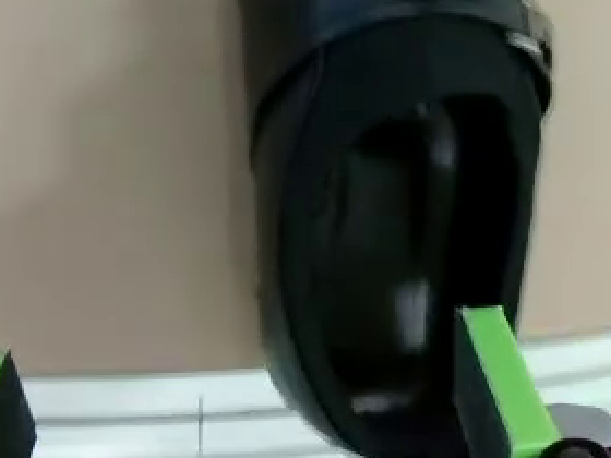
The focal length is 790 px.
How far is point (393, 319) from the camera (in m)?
0.20
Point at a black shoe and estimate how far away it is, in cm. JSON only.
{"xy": [398, 51], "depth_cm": 16.2}
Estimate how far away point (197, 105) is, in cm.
24.9
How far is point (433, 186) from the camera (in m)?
0.19
